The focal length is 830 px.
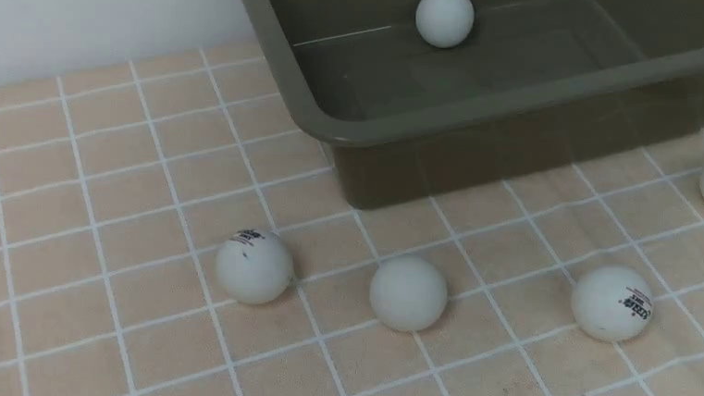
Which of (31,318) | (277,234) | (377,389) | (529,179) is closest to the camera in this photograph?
(377,389)

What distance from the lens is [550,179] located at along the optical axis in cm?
51.4

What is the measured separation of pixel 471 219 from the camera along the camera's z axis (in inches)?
19.29

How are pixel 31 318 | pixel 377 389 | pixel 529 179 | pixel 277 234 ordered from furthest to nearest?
pixel 529 179 > pixel 277 234 > pixel 31 318 > pixel 377 389

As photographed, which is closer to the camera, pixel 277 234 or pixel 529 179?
pixel 277 234

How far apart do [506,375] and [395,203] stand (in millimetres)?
128

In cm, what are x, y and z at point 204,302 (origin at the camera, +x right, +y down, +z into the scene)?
(-7.9, 5.6, 44.7)

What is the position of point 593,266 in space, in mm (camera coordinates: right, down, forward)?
(136, 38, 466)

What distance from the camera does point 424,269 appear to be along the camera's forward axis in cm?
41.7

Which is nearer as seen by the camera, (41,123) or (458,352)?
(458,352)

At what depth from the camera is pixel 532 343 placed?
42.9cm

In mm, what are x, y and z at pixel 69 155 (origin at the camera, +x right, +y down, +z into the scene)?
(-173, -25, 524)

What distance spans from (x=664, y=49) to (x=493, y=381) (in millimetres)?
290

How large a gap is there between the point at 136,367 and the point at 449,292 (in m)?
0.168

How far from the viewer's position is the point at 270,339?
0.430 metres

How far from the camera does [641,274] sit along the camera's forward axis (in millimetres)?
462

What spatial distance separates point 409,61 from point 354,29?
0.049m

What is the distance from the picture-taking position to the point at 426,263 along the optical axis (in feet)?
1.389

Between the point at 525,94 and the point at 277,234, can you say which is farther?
the point at 277,234

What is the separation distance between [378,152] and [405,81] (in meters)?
0.148

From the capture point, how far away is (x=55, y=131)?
21.19 inches

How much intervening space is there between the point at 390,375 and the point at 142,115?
0.820ft

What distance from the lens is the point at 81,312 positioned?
0.442 meters
